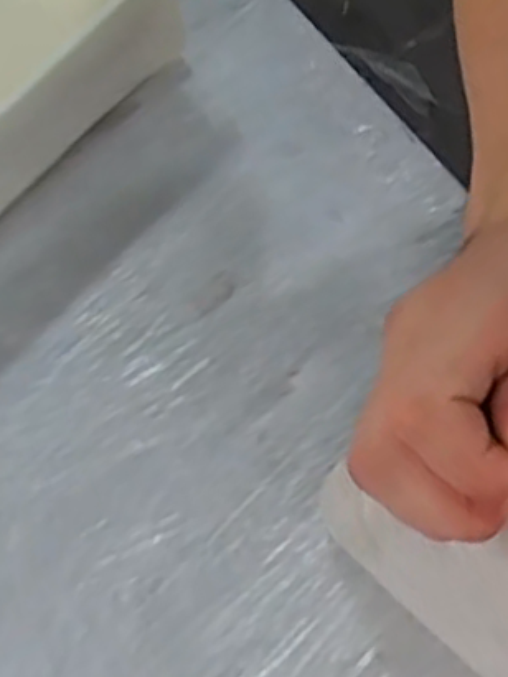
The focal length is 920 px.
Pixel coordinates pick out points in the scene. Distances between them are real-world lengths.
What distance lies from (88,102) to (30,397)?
226 millimetres

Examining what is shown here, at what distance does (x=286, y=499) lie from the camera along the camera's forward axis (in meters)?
0.696

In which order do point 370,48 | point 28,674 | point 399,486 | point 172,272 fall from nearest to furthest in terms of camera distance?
point 399,486 < point 28,674 < point 172,272 < point 370,48

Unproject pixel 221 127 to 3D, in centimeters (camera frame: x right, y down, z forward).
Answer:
(-2.6, -17.6, 75.3)

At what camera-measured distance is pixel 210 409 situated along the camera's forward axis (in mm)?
704

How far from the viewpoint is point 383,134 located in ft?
2.519

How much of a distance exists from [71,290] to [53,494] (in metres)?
0.153

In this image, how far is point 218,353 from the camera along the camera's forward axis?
714mm

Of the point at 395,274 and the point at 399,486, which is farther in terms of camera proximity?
the point at 395,274

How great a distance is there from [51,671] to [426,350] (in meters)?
0.468

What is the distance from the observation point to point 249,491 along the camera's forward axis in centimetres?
69.5

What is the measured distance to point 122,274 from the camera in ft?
2.366

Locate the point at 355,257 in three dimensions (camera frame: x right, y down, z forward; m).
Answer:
(0.081, -0.066, 0.741)

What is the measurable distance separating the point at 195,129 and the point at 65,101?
0.160m

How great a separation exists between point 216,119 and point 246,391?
0.228 metres

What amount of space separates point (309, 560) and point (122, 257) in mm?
264

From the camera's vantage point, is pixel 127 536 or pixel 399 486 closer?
pixel 399 486

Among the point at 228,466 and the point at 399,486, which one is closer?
the point at 399,486

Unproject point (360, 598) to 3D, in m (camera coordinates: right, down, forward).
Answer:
(0.073, 0.180, 0.689)

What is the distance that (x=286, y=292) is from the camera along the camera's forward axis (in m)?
0.731

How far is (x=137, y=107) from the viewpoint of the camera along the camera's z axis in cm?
74.1

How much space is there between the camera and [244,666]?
67.3 centimetres

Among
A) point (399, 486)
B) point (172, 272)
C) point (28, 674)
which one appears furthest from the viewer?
point (172, 272)
